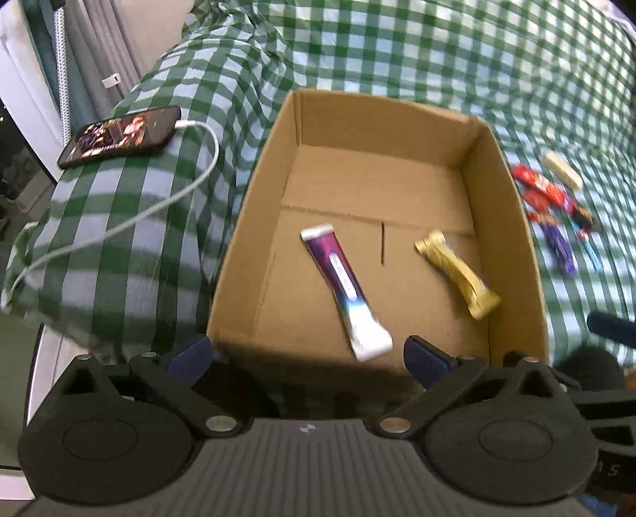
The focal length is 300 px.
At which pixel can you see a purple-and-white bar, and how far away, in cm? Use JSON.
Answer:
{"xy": [344, 286], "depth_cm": 30.9}

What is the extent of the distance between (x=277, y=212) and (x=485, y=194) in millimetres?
273

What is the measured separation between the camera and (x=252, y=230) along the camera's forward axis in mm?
274

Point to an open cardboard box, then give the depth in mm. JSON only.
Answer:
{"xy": [497, 223], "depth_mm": 299}

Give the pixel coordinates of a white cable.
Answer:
(159,207)

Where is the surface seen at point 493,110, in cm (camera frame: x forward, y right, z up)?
(51.8, 42.7, 36.0)

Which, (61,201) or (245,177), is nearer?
(61,201)

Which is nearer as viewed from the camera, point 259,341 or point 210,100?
point 259,341

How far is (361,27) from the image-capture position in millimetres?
471

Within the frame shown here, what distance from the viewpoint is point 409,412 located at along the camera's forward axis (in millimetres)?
63

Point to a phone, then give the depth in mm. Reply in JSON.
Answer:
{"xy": [119, 135], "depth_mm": 258}

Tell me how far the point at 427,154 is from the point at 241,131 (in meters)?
0.29

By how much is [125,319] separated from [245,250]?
12.3cm

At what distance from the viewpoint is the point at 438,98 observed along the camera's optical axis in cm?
52.0

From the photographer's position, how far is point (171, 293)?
25.8cm

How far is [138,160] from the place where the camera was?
256 millimetres

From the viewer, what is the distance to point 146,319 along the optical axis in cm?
22.4

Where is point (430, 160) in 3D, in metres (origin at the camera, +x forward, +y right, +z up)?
(0.410, 0.186, 0.163)

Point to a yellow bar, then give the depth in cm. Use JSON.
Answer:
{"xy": [457, 275], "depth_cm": 29.8}

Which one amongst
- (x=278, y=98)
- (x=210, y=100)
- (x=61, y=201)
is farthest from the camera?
(x=278, y=98)

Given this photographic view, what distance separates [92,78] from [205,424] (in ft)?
2.78

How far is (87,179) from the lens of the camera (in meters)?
0.24
